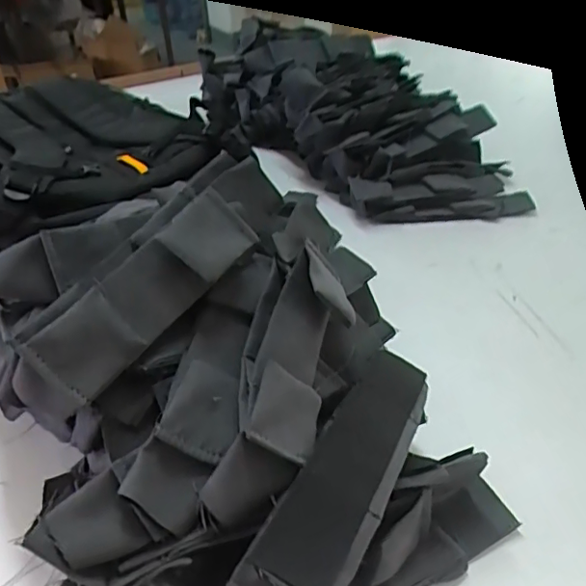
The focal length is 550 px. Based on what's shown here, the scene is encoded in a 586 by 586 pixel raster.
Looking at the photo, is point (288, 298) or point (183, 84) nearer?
point (288, 298)

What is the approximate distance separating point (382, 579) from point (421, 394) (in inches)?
4.47

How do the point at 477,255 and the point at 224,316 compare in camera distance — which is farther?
the point at 477,255

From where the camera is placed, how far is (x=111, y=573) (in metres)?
0.271

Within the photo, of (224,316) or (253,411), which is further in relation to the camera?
(224,316)

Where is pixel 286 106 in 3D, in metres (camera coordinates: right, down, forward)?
(-0.009, -0.266, 0.779)

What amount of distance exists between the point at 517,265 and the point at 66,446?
0.470 metres

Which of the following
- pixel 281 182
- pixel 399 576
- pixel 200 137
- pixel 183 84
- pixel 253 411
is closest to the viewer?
pixel 253 411

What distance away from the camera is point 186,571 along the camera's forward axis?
0.999 ft

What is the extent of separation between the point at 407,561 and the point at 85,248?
27.3 cm

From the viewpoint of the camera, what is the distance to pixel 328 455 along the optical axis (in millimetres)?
289

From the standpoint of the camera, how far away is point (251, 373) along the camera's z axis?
0.305m

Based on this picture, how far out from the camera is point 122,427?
31.4cm

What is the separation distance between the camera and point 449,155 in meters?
0.715

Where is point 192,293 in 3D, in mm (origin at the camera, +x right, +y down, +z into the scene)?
(-62, 0, 334)

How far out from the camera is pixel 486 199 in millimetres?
698

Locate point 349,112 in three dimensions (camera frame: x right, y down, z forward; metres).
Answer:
(0.072, -0.232, 0.703)

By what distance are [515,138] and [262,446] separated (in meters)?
0.689

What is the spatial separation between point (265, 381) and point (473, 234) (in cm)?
42.4

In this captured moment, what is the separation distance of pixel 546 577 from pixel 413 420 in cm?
12.1

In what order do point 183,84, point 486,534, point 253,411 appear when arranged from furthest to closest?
1. point 183,84
2. point 486,534
3. point 253,411

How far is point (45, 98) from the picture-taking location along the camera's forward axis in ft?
3.248

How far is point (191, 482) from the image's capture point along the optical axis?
28.4 cm
